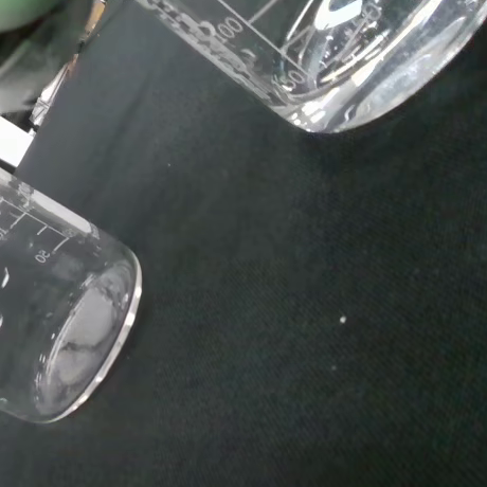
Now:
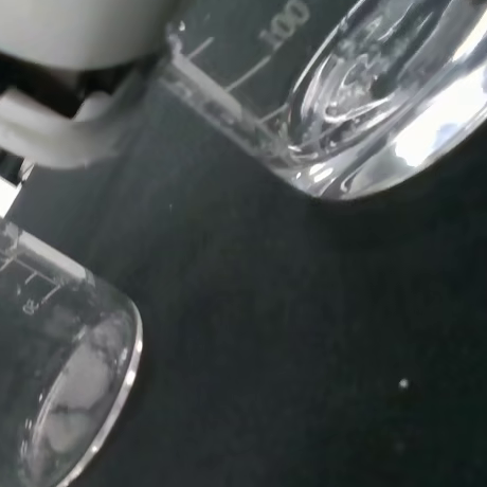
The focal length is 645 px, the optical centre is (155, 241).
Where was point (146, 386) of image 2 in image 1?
[142, 327]
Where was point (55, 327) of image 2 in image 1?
[64, 275]
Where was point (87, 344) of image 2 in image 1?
[93, 290]
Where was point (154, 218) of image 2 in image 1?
[155, 175]
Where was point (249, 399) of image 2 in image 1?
[226, 335]
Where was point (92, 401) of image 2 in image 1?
[97, 339]
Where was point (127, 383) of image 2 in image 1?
[127, 324]
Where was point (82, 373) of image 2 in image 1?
[87, 314]
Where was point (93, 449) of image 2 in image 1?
[98, 379]
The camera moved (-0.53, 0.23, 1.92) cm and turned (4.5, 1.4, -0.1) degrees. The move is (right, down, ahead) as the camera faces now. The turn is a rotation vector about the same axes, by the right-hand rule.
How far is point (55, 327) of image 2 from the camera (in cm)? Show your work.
Match in image 1: (64, 275)
Lens distortion: small
With the camera's turn undone = (64, 275) rotated by (-4.5, -1.4, 0.1) degrees = (47, 326)
Shift in x = 47 - 55 = -8 px, too small to triangulate
Depth ~ 15.8 cm
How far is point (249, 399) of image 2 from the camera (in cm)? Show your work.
Match in image 1: (226, 335)
Lens distortion: small
With the camera's turn undone = (226, 335) rotated by (-4.5, -1.4, 0.1) degrees = (211, 387)
Shift in x = 211 - 249 = -38 px
Pixels from centre = 211 - 155 = 56 px
Depth = (focal length * move right - pixels from centre * move ahead) / shift = (645 * (-0.53) - 56 * 1.92) / (-38) = (-341.85 - 107.52) / (-38) = -449.37 / (-38) = 11.8 cm
